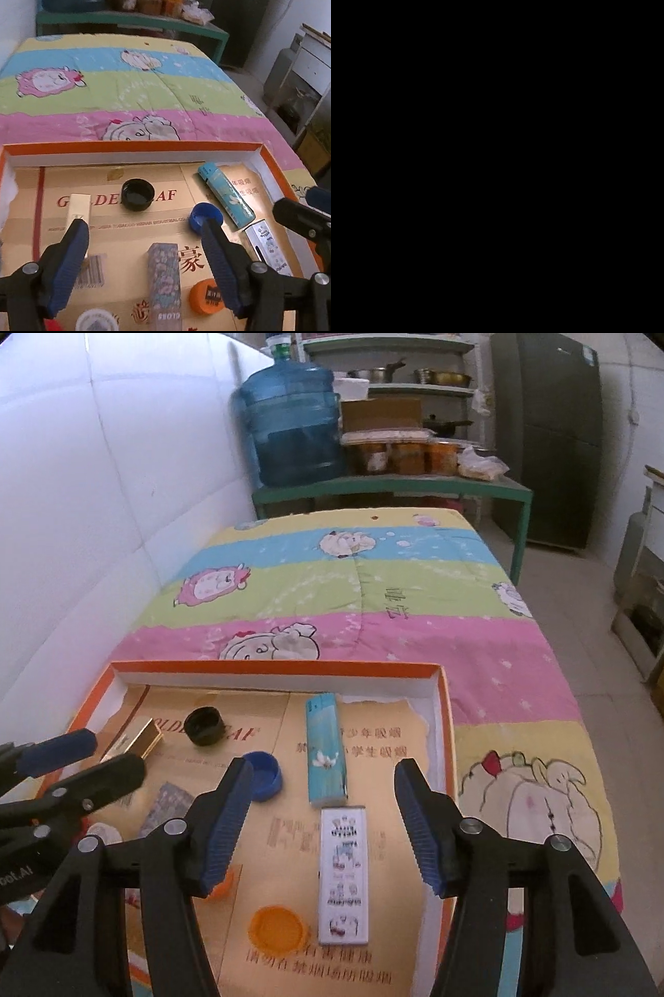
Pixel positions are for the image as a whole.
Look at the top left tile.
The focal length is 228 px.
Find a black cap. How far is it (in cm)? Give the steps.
Location: (137, 194)
Edges: (134, 211), (140, 178)
Apparent size = √((140 - 134)² + (211 - 178)²) = 34 px
True size ≈ 3.1 cm
Distance = focal length · true size / apparent size = 228 · 3.1 / 34 = 20.8 cm
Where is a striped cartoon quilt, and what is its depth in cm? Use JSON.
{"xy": [134, 97], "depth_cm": 33.4}
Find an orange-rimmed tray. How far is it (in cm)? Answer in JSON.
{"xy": [130, 148], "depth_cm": 22.2}
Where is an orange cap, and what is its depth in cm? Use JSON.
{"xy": [206, 295], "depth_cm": 14.6}
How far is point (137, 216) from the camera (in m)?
0.20
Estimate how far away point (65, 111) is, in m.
0.28
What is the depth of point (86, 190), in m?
0.21
